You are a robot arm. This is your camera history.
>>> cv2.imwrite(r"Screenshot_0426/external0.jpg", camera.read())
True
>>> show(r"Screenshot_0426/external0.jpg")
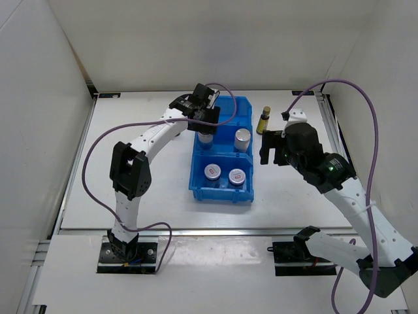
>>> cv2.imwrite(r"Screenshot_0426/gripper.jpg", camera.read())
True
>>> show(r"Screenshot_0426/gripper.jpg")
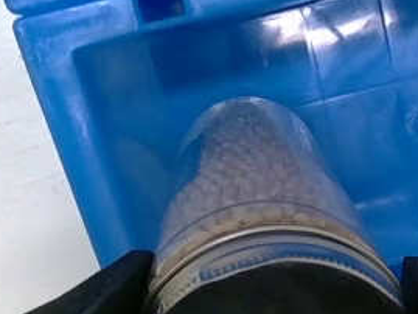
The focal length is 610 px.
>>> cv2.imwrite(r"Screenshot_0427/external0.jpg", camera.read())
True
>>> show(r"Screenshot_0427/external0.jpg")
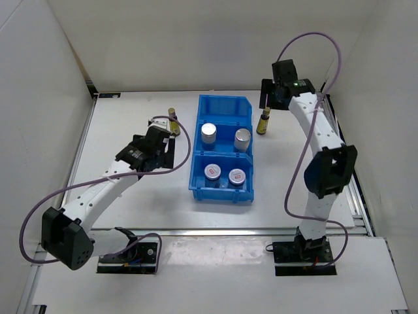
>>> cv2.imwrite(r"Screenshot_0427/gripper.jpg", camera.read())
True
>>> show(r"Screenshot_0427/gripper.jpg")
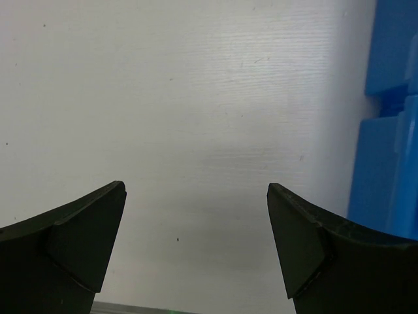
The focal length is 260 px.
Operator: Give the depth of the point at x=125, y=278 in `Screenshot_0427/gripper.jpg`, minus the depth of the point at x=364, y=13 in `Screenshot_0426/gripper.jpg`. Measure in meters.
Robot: 0.085 metres
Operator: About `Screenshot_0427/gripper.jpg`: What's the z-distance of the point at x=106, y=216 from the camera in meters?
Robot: approx. 0.124 metres
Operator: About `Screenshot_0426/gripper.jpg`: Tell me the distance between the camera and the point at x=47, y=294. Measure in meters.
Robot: approx. 0.296 metres
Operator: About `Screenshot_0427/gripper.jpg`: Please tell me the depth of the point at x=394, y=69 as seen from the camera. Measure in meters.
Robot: approx. 0.201 metres
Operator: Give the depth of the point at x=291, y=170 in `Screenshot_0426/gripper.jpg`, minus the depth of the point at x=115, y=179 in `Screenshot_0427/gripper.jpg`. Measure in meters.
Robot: -0.173 metres
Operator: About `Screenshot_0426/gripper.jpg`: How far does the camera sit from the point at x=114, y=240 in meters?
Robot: approx. 0.171 metres
